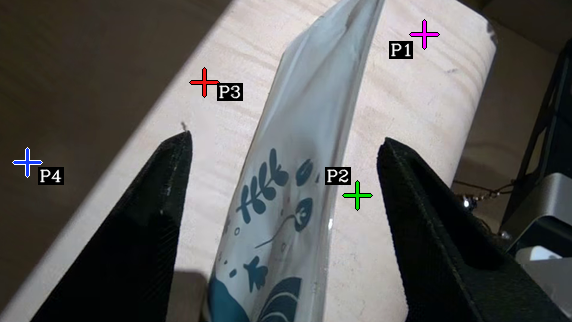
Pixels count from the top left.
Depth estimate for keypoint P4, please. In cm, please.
Maybe 20.3 cm.
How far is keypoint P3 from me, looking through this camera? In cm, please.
24.8 cm or so.
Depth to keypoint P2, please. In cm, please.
It's 25.3 cm away.
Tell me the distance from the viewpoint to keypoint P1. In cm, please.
It's 31.3 cm away.
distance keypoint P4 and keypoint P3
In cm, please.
Close to 11.4 cm.
